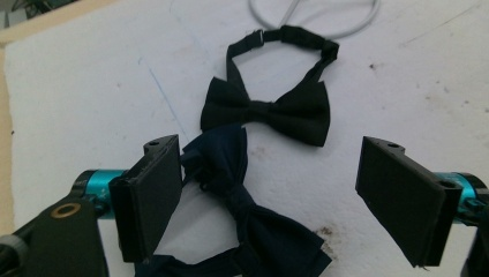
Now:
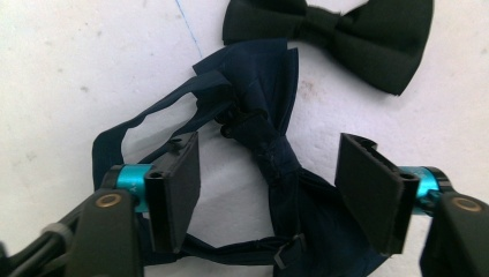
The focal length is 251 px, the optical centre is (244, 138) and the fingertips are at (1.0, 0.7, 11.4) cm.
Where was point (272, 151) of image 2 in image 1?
[232, 195]
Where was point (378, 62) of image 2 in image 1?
[302, 127]
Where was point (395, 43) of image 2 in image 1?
[309, 113]
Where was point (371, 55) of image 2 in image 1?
[296, 123]
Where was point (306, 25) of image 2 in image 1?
[250, 112]
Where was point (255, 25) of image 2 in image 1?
[219, 117]
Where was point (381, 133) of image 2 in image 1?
[317, 174]
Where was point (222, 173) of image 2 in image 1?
[205, 218]
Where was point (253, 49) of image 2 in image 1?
[218, 132]
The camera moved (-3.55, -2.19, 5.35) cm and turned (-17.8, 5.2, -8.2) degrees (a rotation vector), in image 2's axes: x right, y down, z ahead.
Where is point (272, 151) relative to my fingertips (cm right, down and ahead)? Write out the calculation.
Match in image 1: (232, 195)
Lens distortion: small
Corrected for the turn = (232, 195) rotated by (17.8, -5.2, 8.2) degrees = (207, 112)
Parallax in x = 207 - 272 = -65 px
Pixels from centre = 207 - 244 = -37 px
Depth = (focal length * move right - pixels from centre * move ahead) / parallax = (251 * (-3.55) - (-37) * 5.35) / (-65) = (-891.05 - (-197.95)) / (-65) = -693.1 / (-65) = 10.7 cm
Right of the camera = (x - centre x) * depth / focal length = (272 - 244) * 10.7 / 251 = 1.2 cm
Down from the camera = (y - centre y) * depth / focal length = (151 - 138) * 10.7 / 251 = 0.6 cm
Offset = (right, down, depth) - fingertips = (1.2, 0.6, 10.7) - (1.0, 0.7, 11.4) = (0.2, -0.1, -0.7) cm
Between the fingers? yes
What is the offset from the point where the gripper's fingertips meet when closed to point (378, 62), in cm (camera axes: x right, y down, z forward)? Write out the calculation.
Match in image 1: (302, 127)
Lens distortion: small
Corrected for the turn = (302, 127) rotated by (17.8, -5.2, 8.2) degrees = (288, 54)
Parallax in x = 288 - 378 = -90 px
Pixels from centre = 288 - 244 = 44 px
Depth = (focal length * move right - pixels from centre * move ahead) / parallax = (251 * (-3.55) - 44 * 5.35) / (-90) = (-891.05 - 235.4) / (-90) = -1126.45 / (-90) = 12.5 cm
Right of the camera = (x - centre x) * depth / focal length = (378 - 244) * 12.5 / 251 = 6.7 cm
Down from the camera = (y - centre y) * depth / focal length = (62 - 138) * 12.5 / 251 = -3.8 cm
Offset = (right, down, depth) - fingertips = (6.7, -3.8, 12.5) - (1.0, 0.7, 11.4) = (5.7, -4.5, 1.1) cm
Between the fingers? no
